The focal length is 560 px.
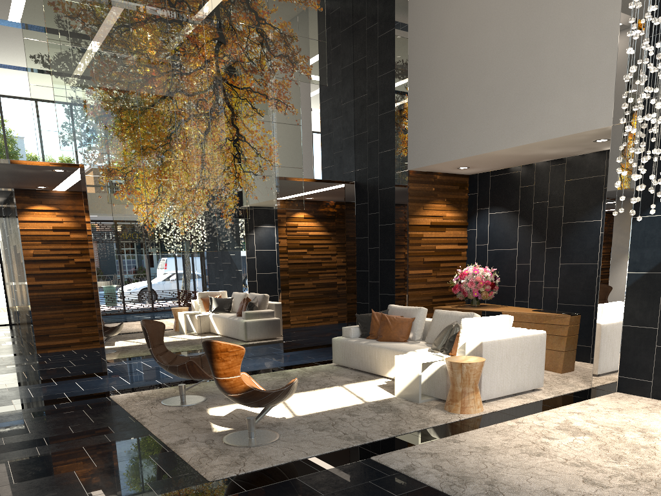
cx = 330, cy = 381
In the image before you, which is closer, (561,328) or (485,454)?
(485,454)

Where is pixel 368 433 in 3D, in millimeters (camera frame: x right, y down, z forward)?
(333, 458, 4912)

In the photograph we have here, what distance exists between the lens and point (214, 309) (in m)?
8.54

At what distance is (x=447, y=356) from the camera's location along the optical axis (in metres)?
6.23

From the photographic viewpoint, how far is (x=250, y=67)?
7285 millimetres

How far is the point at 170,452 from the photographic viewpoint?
15.1ft

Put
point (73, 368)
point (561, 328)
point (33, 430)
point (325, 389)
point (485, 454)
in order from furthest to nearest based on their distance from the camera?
point (73, 368), point (561, 328), point (325, 389), point (33, 430), point (485, 454)

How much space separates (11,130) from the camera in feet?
22.1

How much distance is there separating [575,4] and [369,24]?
12.2ft

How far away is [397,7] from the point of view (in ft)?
26.7

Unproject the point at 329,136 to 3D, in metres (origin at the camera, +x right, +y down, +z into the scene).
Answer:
(-0.02, -4.01, 9.12)

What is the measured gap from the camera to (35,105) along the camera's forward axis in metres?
6.83

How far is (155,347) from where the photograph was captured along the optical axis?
618cm

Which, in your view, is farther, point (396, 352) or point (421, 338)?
point (421, 338)

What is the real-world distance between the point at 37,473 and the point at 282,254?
8.86 meters

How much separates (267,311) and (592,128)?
16.9 ft

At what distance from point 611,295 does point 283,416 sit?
12.4 ft

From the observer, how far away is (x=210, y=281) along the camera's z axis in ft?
27.6

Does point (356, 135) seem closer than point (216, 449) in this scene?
No

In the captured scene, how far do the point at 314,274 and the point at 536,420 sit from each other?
8.40 meters

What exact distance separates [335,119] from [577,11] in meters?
4.10

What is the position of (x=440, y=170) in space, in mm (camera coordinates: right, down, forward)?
(1681, -3231, 8503)

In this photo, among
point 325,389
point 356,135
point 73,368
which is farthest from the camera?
point 356,135
